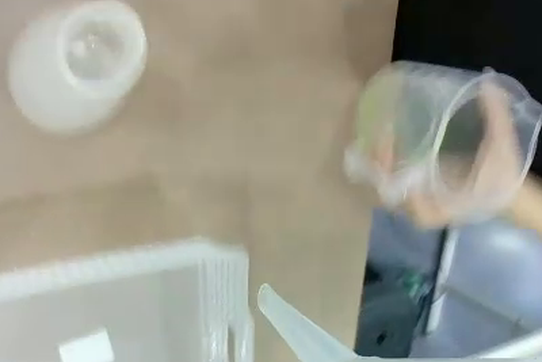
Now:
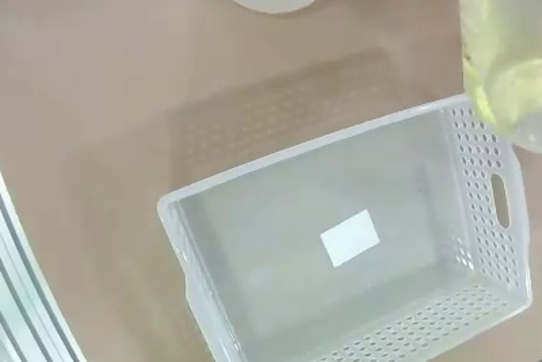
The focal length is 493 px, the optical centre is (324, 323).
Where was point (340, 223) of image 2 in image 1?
[79, 339]
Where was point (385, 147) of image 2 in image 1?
[136, 277]
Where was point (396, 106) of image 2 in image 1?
[155, 240]
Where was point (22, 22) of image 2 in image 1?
out of view
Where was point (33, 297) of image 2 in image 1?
out of view
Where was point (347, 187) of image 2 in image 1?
[92, 309]
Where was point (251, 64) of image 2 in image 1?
[26, 179]
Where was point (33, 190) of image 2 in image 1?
out of view
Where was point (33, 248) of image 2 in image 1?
out of view
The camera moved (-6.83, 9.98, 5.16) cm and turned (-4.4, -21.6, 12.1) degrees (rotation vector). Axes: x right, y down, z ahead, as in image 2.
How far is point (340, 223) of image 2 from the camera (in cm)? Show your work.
Match in image 1: (79, 339)
Lens distortion: too large to triangulate
Depth by eye ≈ 43.5 cm
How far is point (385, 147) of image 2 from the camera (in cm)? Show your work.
Match in image 1: (136, 277)
Lens distortion: too large to triangulate
Depth by eye ≈ 42.2 cm
